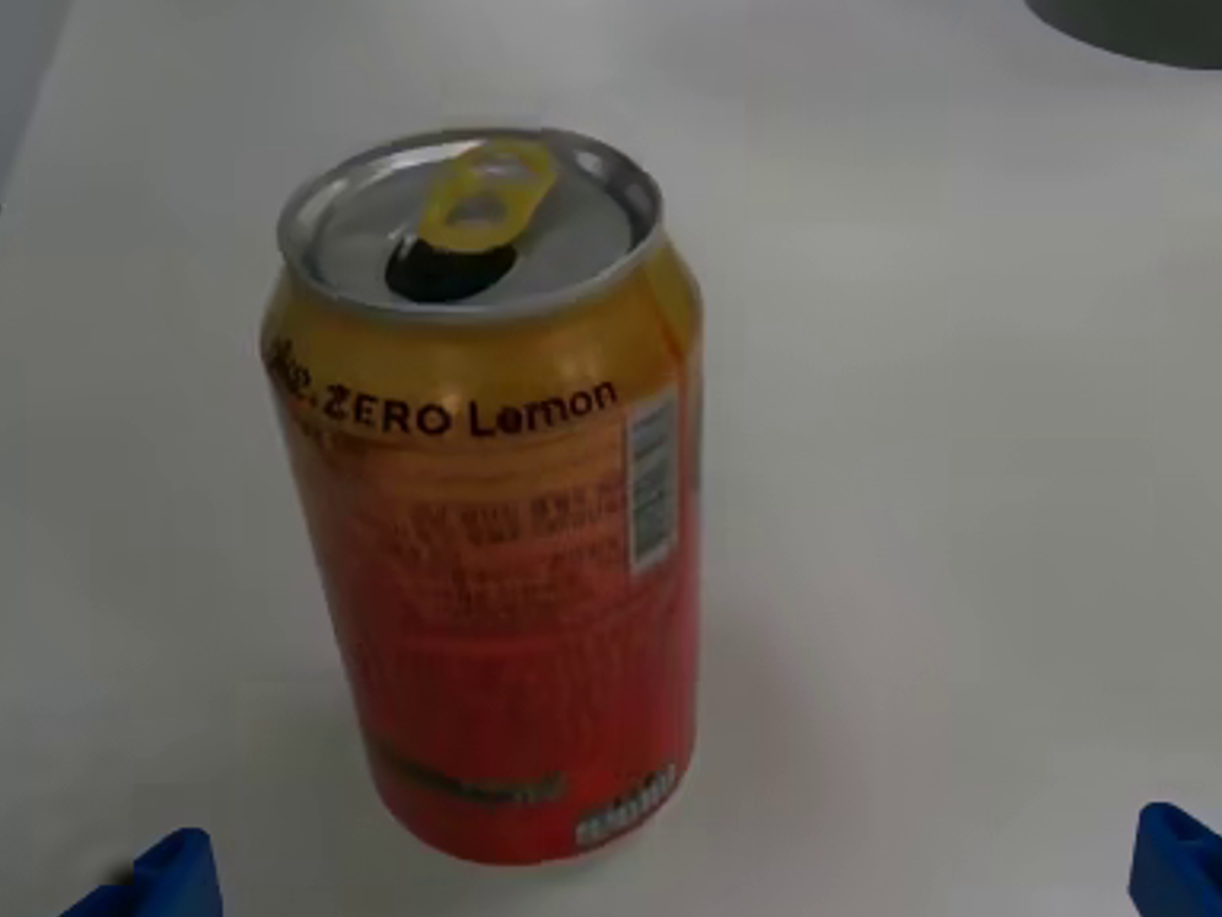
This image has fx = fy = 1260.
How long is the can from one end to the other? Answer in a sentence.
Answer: The physical length of the can comes to roughly 127 mm.
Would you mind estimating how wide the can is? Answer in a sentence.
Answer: Side to side, the width of the can is about 60 mm.
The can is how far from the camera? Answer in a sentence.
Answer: From the look of it, the can is 163 mm from the camera.
